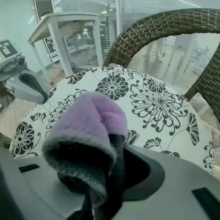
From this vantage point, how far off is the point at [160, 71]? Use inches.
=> 29.6 in from the camera.
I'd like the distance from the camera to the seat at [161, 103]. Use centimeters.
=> Estimated at 15.6 cm.
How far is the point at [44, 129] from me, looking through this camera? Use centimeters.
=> 11.4 cm, roughly.
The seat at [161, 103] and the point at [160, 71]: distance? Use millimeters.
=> Straight line: 888 mm.
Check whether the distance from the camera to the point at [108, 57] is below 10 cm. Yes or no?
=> No
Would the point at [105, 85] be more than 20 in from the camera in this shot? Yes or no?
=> No
